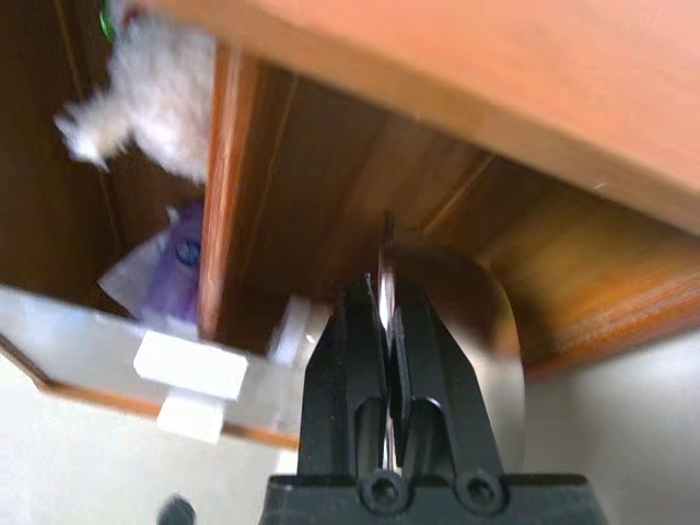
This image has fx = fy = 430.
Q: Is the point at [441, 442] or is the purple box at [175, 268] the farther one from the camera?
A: The purple box at [175, 268]
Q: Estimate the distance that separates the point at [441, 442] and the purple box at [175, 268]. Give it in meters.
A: Roughly 0.383m
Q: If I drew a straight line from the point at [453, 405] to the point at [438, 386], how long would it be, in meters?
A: Roughly 0.004m
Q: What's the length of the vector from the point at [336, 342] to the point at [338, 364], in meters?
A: Roughly 0.006m
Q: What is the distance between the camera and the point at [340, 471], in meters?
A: Roughly 0.065m
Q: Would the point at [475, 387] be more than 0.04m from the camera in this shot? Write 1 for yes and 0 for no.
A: 1
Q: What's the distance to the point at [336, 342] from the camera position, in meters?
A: Roughly 0.085m
